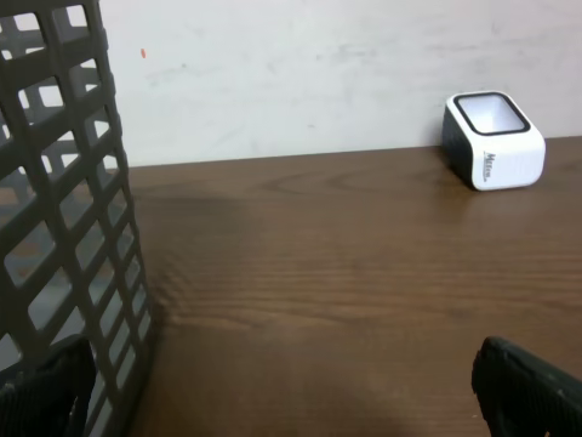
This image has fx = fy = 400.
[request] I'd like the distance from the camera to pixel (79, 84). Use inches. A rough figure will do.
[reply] It's roughly 7 in from the lens.
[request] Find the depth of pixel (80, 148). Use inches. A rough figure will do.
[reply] 7 in, roughly.
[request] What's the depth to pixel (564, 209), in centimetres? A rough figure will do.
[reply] The camera is 45 cm from pixel (564, 209).
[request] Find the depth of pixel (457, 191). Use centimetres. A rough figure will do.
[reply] The depth is 49 cm.
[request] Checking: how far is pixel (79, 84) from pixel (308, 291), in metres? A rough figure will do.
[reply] Roughly 0.24 m in a straight line.
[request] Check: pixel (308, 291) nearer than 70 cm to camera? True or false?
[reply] True.
